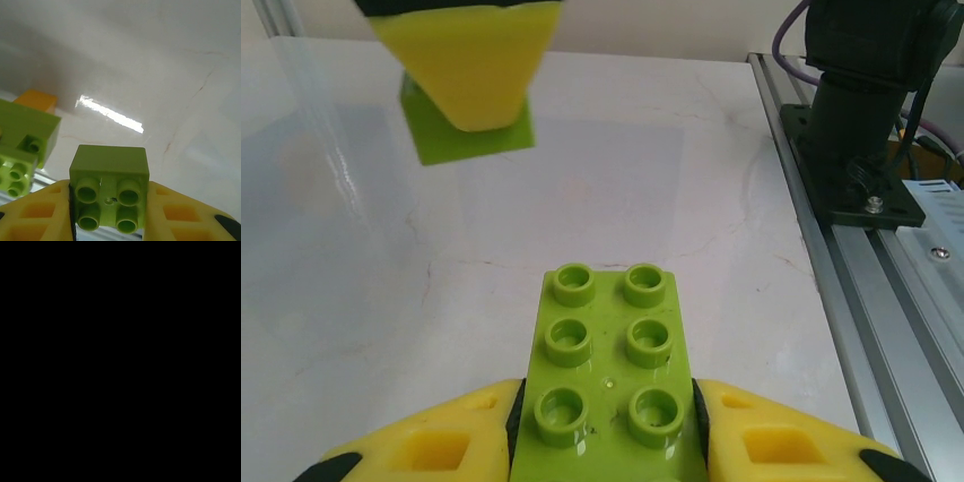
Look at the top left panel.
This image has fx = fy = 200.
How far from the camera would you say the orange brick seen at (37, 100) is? The orange brick seen at (37, 100) sits about 19.1 centimeters away.
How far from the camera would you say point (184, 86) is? Point (184, 86) sits about 20.1 centimeters away.
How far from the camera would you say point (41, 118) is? Point (41, 118) sits about 16.1 centimeters away.
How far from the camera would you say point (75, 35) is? Point (75, 35) sits about 18.0 centimeters away.
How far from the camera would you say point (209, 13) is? Point (209, 13) sits about 17.1 centimeters away.
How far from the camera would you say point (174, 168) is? Point (174, 168) sits about 25.0 centimeters away.
